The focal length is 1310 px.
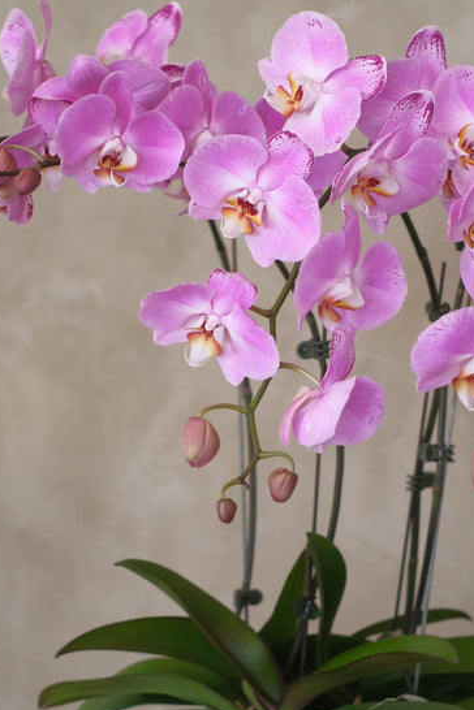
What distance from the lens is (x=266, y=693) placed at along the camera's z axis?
1051mm

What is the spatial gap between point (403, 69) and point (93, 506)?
950 millimetres

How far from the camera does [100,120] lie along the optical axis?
2.81ft

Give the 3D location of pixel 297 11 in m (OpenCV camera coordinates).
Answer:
(0.07, -0.38, 1.48)

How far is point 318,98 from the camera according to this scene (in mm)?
849

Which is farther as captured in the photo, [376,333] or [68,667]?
[68,667]

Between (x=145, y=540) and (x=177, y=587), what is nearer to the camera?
(x=177, y=587)

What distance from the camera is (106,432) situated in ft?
5.47

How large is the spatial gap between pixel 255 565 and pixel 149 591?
169mm

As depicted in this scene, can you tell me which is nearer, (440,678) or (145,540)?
(440,678)

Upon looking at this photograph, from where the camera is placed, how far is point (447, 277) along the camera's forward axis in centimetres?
134

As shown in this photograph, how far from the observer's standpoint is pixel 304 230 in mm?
819

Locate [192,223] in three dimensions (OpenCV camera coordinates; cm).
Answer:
(-5, -16, 157)

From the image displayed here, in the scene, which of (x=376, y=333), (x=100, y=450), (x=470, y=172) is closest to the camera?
(x=470, y=172)

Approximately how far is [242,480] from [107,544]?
35.1 inches

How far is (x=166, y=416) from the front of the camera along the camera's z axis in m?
1.60

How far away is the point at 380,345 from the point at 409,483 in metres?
0.35

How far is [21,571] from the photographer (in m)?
1.78

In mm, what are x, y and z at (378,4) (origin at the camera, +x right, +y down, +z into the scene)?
(148, -364, 1404)

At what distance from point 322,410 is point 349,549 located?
0.66 meters

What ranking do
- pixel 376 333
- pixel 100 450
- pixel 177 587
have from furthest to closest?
pixel 100 450 > pixel 376 333 > pixel 177 587

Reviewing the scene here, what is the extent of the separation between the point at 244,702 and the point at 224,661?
0.04 m

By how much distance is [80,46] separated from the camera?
5.55 ft
